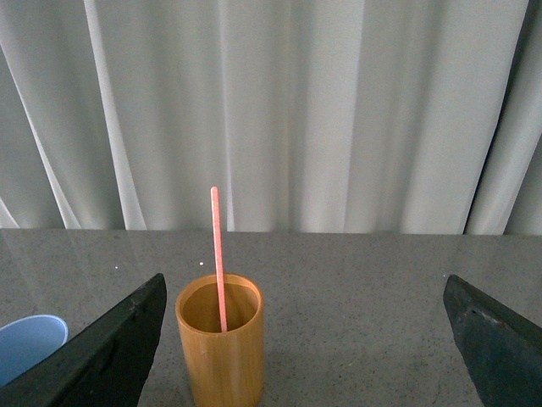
| the point at (465, 209) depth estimate | 61.7 cm |
| dist the chopstick at (218, 254) to the point at (143, 50) | 34.8 cm |
| the chopstick at (218, 254) depth estimate | 33.2 cm |
| farthest of the point at (268, 124) and the holder at (220, 349) | the point at (268, 124) |
